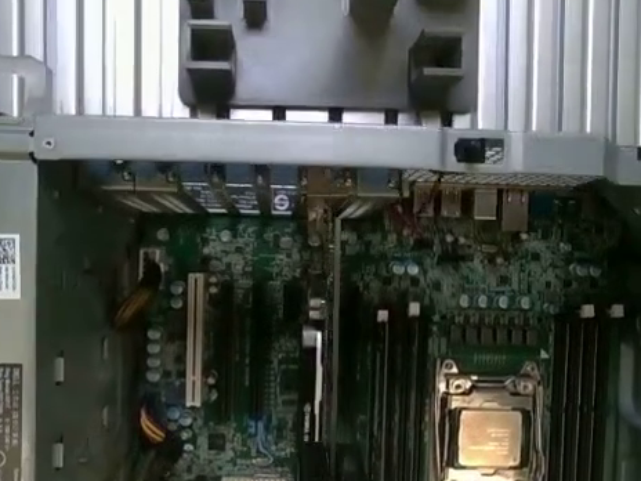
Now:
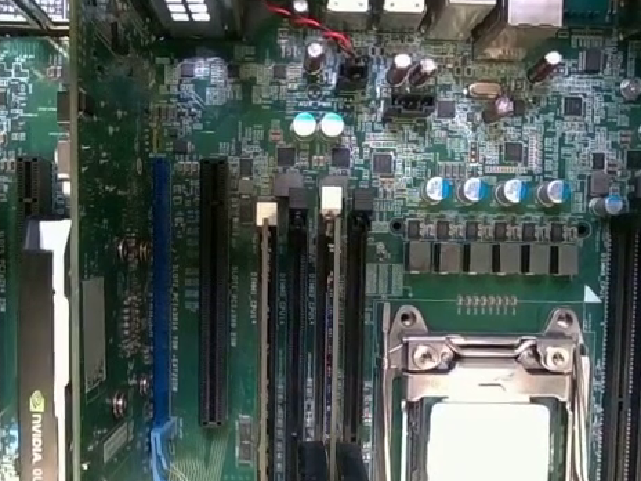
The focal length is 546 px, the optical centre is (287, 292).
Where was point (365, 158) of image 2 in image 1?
[427, 282]
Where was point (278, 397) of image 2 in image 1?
[381, 406]
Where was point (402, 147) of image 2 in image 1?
[446, 277]
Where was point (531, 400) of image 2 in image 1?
[512, 409]
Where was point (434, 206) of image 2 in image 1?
[463, 308]
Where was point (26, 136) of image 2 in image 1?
[252, 269]
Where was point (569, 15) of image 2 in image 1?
[532, 213]
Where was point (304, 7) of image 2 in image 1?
[400, 210]
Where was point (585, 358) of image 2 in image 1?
[540, 387]
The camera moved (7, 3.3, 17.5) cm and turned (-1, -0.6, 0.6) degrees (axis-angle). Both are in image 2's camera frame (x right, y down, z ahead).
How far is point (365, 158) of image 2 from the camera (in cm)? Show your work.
In image 1: (427, 282)
Lens distortion: small
Corrected for the turn = (427, 282) rotated by (1, 0.6, -0.6) degrees = (433, 271)
Disparity in y = 271 − 158 = 113 px
Pixels from centre = 271 − 292 = -21 px
Depth = (focal length × move down − pixels from centre × move ahead) / disparity = (546 × 3.3 − (-21) × 17.5) / 113 = (1801.8 − (-367.5)) / 113 = 2169.3 / 113 = 19.2 cm
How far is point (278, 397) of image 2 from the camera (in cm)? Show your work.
In image 1: (381, 406)
Lens distortion: small
Corrected for the turn = (381, 406) rotated by (1, 0.6, -0.6) degrees = (388, 395)
Disparity in x = 388 − 278 = 110 px
Pixels from centre = 388 − 287 = 101 px
Depth = (focal length × move right − pixels from centre × move ahead) / disparity = (546 × 7 − 101 × 17.5) / 110 = (3822 − 1767.5) / 110 = 2054.5 / 110 = 18.7 cm
